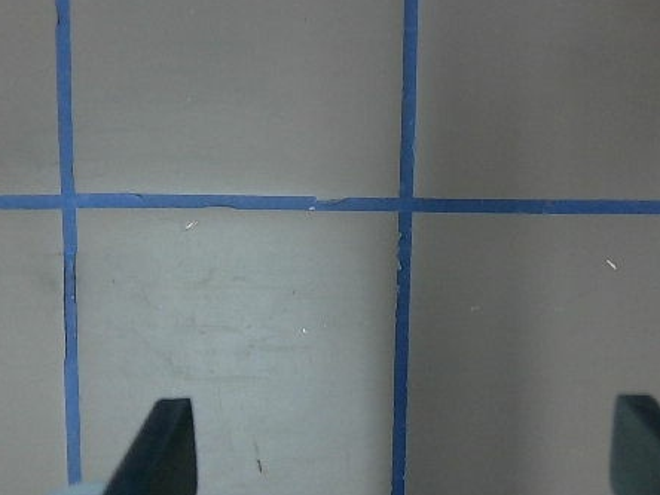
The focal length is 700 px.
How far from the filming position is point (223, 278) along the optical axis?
1.646ft

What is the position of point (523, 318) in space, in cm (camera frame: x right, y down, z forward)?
(13.9, 5.1, 49.5)

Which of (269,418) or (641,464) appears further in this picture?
(269,418)

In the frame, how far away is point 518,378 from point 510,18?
0.833ft

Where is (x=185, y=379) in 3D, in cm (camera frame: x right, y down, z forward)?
(-10.5, 9.7, 51.2)

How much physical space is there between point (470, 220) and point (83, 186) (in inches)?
10.81

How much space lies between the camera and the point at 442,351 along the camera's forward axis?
0.501m

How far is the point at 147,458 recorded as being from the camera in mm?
119

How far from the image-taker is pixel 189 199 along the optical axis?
1.627 ft

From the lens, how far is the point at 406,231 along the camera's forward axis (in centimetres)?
49.2

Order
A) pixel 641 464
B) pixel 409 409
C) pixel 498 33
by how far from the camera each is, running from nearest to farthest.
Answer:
1. pixel 641 464
2. pixel 498 33
3. pixel 409 409

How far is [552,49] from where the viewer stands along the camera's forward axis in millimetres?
472

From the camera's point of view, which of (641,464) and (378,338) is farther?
(378,338)

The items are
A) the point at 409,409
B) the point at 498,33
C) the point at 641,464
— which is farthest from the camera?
the point at 409,409

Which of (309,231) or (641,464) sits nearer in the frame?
(641,464)

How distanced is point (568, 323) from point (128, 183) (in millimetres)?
329

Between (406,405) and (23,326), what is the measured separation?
0.284 meters

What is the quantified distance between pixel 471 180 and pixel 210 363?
229 mm

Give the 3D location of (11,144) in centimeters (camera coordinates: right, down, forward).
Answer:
(-22.5, -7.2, 49.7)

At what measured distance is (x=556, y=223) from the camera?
0.486 metres

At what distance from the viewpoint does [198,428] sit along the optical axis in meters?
0.515

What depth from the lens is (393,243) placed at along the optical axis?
1.618 feet

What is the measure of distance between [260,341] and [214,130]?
154 mm
